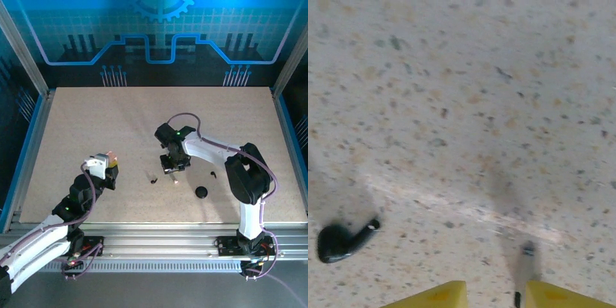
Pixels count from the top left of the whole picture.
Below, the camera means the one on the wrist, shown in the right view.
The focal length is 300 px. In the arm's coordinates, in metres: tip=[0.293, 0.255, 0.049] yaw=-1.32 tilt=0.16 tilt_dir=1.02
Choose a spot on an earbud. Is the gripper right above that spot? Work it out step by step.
Earbud: at (342, 240)
Going straight down, the gripper lands at: (504, 234)
Offset right in the picture: about -0.075 m
Offset up in the picture: about -0.006 m
Picture right, in the arm's axes = (cos(yaw), sin(yaw)) = (cos(-1.32), sin(-1.32)) = (0.248, -0.969)
Picture up, in the arm's axes = (-sin(yaw), cos(yaw)) = (0.969, 0.248)
Move = offset right * picture right + offset up * picture up = -0.075 * (0.248, -0.969) + (-0.006) * (0.969, 0.248) = (-0.024, 0.071) m
Target = tip + move = (0.293, 0.255) + (-0.024, 0.071) = (0.269, 0.326) m
Distance to move = sqrt((-0.024)^2 + 0.071^2) = 0.075 m
Lined up (within 0.02 m)? 0.075 >= 0.02, so no
